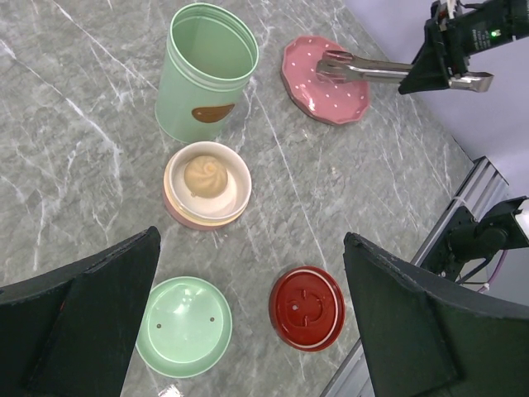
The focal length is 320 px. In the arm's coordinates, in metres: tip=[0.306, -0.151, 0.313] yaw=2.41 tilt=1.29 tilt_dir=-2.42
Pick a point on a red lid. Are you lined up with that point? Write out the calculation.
Red lid: at (307, 306)
Spot straight below the gripper: (171, 294)
Error right in the image ≈ 0.198 m
Error up in the image ≈ -0.005 m
Image right, in the arm's axes = (cos(yaw), sin(yaw)) = (cos(2.41), sin(2.41)) = (-0.744, 0.668)
Image up, in the arm's axes = (-sin(yaw), cos(yaw)) = (-0.668, -0.744)
Move = error right × image right + error up × image up = 0.198 × (-0.744, 0.668) + (-0.005) × (-0.668, -0.744) = (-0.144, 0.136) m
New position = tip + move = (0.306, -0.151) + (-0.144, 0.136) = (0.162, -0.015) m
Distance to move = √((-0.144)² + 0.136²) = 0.198 m
Lined up (within 0.02 m)? 0.198 ≥ 0.02, so no
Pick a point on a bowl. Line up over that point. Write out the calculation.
Bowl: at (184, 335)
Spot straight below the gripper: (171, 294)
Error right in the image ≈ 0.023 m
Error up in the image ≈ -0.047 m
Image right, in the arm's axes = (cos(yaw), sin(yaw)) = (cos(2.41), sin(2.41)) = (-0.744, 0.668)
Image up, in the arm's axes = (-sin(yaw), cos(yaw)) = (-0.668, -0.744)
Move = error right × image right + error up × image up = 0.023 × (-0.744, 0.668) + (-0.047) × (-0.668, -0.744) = (0.014, 0.050) m
New position = tip + move = (0.306, -0.151) + (0.014, 0.050) = (0.320, -0.101) m
Distance to move = √(0.014² + 0.050²) = 0.052 m
Lined up to begin with (within 0.02 m)? 0.052 ≥ 0.02, so no
